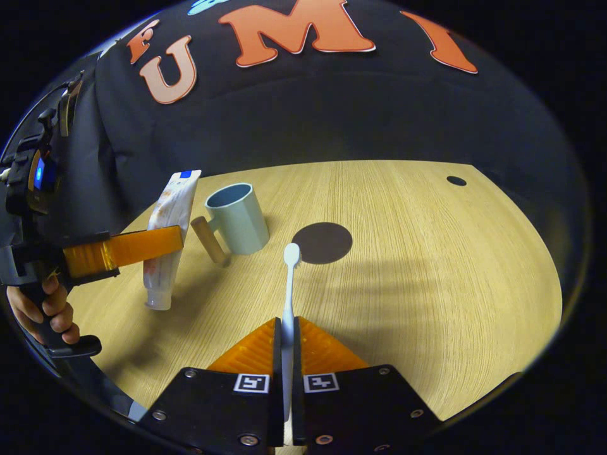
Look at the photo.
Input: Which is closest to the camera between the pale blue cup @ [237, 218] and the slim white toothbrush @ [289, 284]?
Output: The slim white toothbrush.
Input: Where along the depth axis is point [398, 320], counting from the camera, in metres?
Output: Approximately 0.177 metres.
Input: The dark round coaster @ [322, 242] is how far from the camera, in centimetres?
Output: Approximately 29.7 centimetres.
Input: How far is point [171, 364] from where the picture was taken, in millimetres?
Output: Approximately 151 millimetres.
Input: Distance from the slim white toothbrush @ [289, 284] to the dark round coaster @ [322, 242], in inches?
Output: Approximately 5.7 inches.
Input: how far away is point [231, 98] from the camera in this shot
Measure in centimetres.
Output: Approximately 45.2 centimetres.
